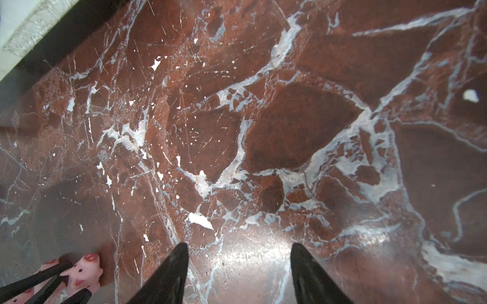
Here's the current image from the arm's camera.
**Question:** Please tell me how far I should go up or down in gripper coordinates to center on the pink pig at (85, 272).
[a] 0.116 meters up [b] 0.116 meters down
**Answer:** [b] 0.116 meters down

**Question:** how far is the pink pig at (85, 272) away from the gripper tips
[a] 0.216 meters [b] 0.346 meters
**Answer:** [a] 0.216 meters

